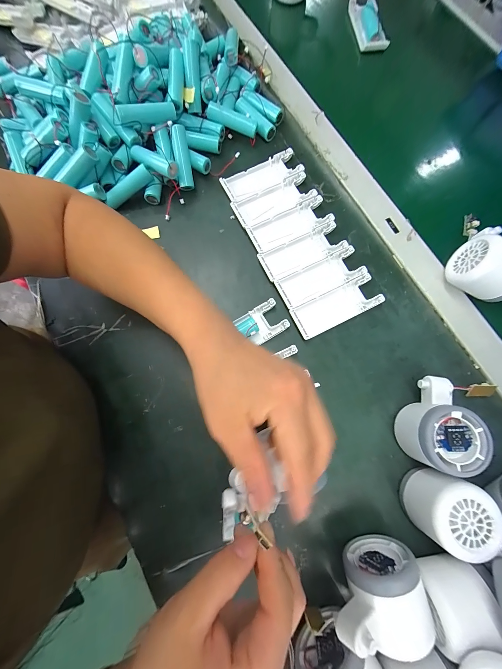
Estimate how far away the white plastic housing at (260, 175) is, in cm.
31.9
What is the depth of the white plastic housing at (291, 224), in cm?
30.6
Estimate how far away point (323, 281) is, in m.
0.288
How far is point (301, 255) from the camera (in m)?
0.295
